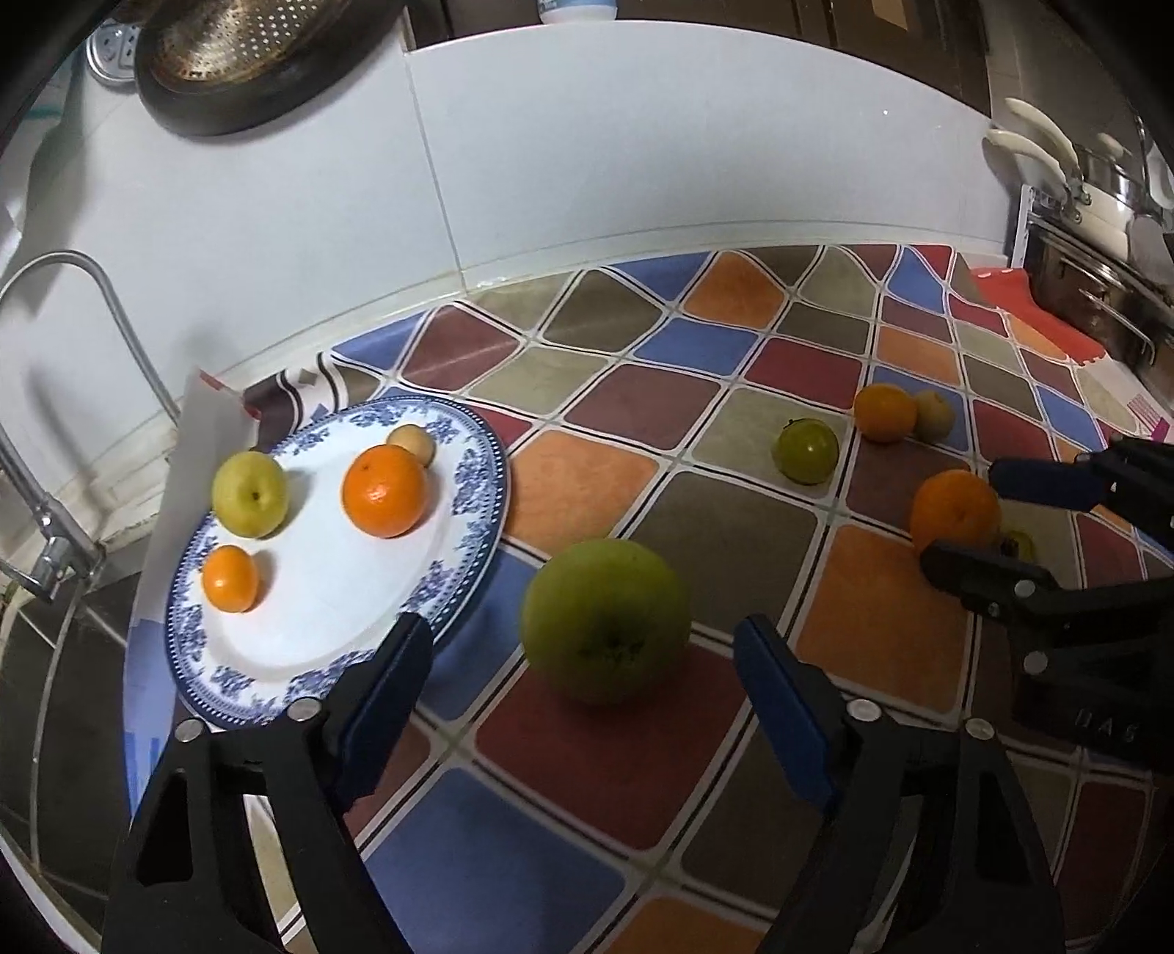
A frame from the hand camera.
Look at the big green apple: is the yellow-green fruit at 249,494 to its left or its right in the photo? Answer: Left.
The blue-patterned plate at 469,565 stays where it is. Does the yellow-green fruit at 249,494 need to be moved left or right to reach it? Answer: Right.
In this wrist-camera image, is the yellow-green fruit at 249,494 closer to the camera than the big green apple or farther from it? Answer: Farther.
When the big green apple is moved over to the blue-patterned plate at 469,565, does it end up farther from the camera or closer to it? Answer: Farther.
is a 0.02 m opening between the fingers too small for the big green apple? Return a boolean. Answer: True
